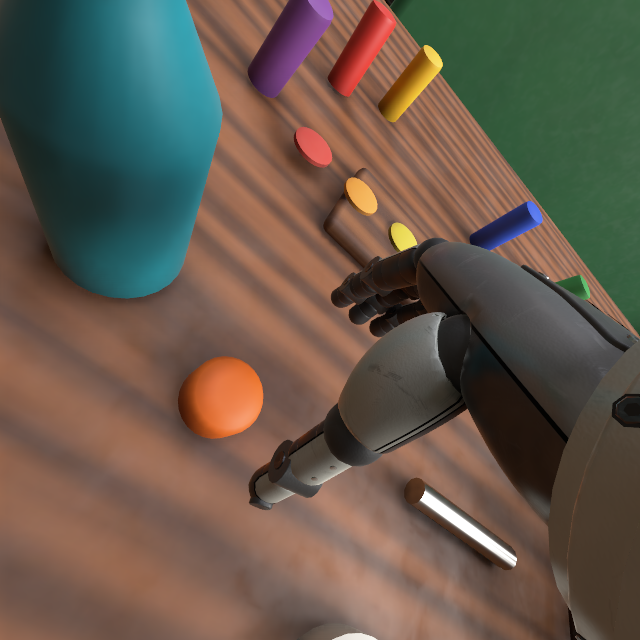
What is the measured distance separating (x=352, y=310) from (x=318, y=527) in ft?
0.455

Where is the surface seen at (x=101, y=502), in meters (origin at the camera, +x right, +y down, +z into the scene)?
(-0.100, 0.084, 0.155)

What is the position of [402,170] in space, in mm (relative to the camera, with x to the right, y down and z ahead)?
(114, -206, 466)

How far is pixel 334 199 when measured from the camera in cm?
34.7

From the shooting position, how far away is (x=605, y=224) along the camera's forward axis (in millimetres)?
1222

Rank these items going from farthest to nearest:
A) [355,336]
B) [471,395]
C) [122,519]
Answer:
[355,336], [122,519], [471,395]

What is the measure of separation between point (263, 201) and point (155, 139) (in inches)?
7.41

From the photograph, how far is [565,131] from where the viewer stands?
1076mm

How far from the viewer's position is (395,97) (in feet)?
1.534

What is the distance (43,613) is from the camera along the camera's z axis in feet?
0.435

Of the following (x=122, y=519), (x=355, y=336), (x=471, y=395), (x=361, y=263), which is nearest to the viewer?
(x=471, y=395)

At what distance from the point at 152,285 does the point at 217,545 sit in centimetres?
14.2

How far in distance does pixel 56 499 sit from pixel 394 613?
21.3 centimetres

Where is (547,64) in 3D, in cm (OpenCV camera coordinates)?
(66.2, -74.3, 98.3)

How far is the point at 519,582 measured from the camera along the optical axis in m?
0.305

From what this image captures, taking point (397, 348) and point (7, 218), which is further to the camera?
point (7, 218)

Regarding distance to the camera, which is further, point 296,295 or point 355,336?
point 355,336

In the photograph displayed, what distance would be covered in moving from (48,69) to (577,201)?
153.1 cm

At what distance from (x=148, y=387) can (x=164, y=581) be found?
92mm

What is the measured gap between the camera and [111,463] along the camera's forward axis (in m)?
0.162

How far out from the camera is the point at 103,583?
0.146 m

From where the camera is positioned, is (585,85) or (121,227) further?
(585,85)

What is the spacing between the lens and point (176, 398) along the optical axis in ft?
0.622
